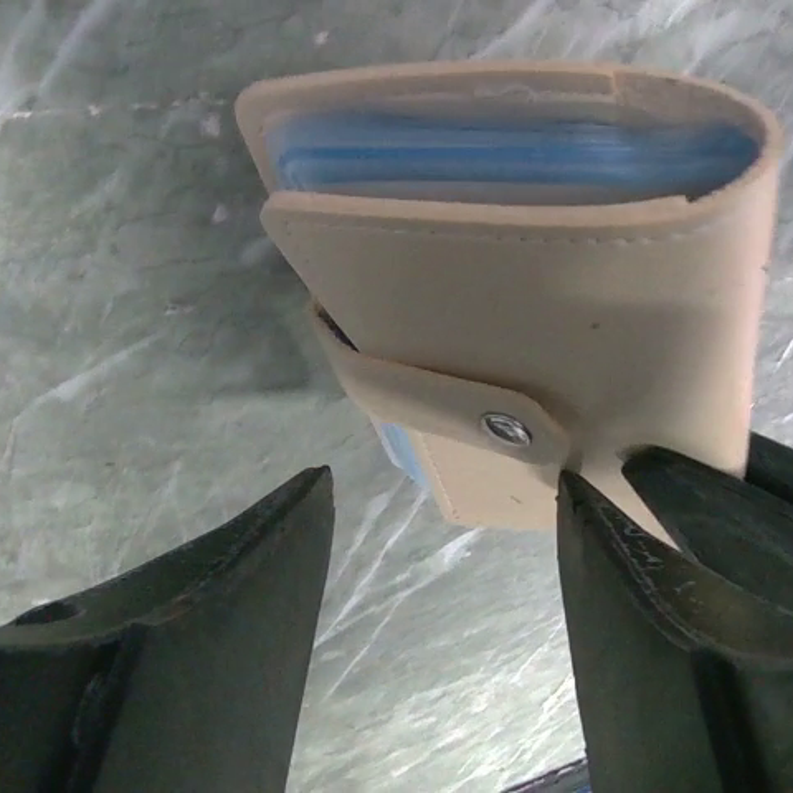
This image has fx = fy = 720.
Operator check: the wallet left or right of TCP? -> Right.
